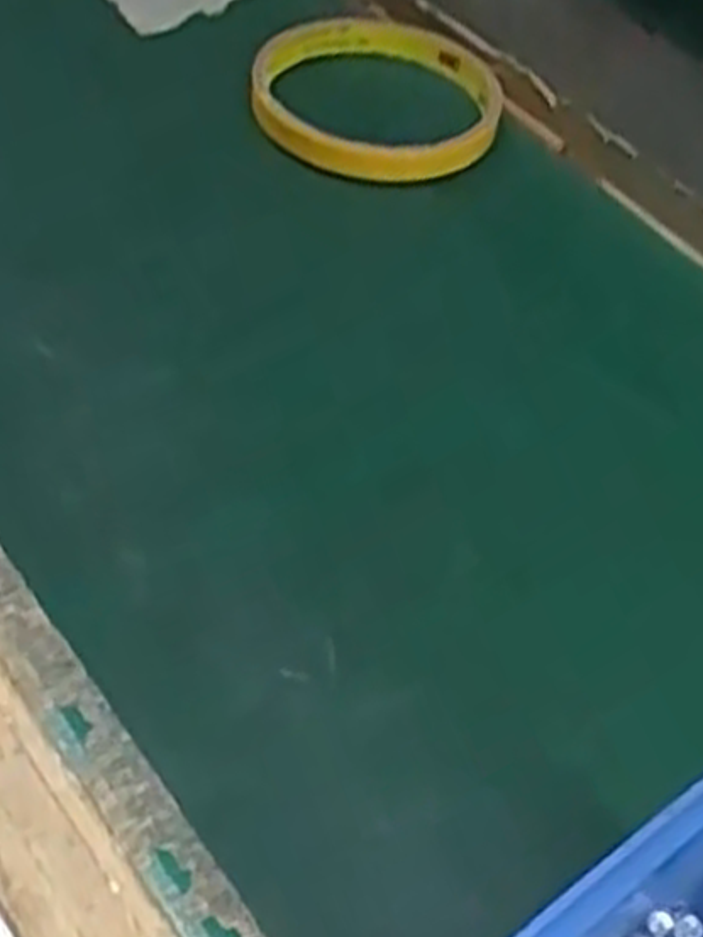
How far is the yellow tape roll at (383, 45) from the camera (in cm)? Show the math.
Endpoints: (250, 77), (500, 123)
Real size: about 8.5 cm
Size in the image = sqrt((500 - 250)^2 + (123 - 77)^2) = 254 px
Focal length: about 1280 px
Depth = focal length * real size / size in the image = 1280 * 8.5 / 254 = 42.8 cm
